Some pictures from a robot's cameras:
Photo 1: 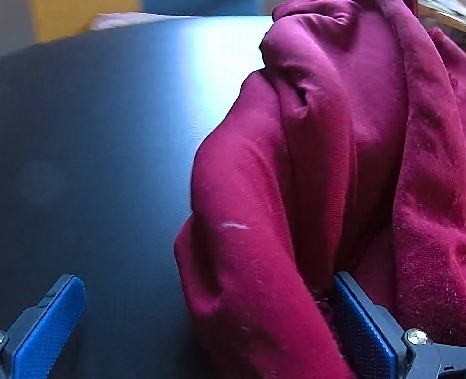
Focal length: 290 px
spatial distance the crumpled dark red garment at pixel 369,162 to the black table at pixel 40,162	202 millimetres
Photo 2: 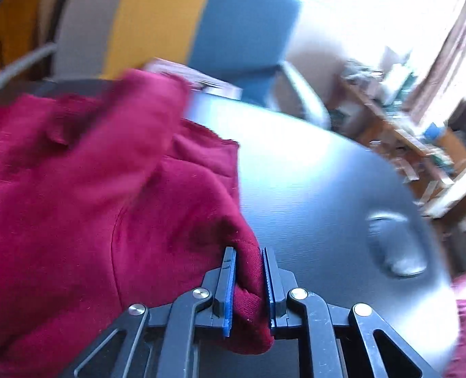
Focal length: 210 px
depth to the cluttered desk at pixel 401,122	770 millimetres
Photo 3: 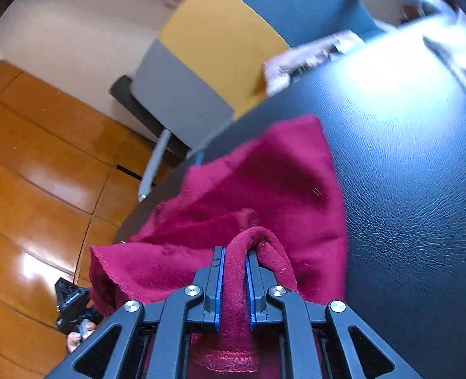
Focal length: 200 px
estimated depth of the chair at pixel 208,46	640 millimetres
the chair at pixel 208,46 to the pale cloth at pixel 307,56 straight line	399 millimetres
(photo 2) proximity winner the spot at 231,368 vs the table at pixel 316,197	the spot at 231,368
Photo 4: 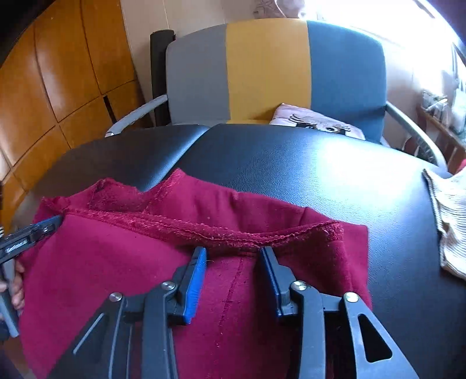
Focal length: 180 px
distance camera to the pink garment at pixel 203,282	106 millimetres
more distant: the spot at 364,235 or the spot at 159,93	the spot at 159,93
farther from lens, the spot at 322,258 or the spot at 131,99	the spot at 131,99
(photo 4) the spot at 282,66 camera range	576 millimetres
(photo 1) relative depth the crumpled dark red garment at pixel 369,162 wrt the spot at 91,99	-111 millimetres
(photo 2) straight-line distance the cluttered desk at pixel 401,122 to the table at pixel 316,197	972 millimetres
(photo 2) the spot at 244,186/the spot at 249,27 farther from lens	the spot at 249,27
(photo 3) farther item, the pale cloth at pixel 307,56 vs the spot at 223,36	the spot at 223,36
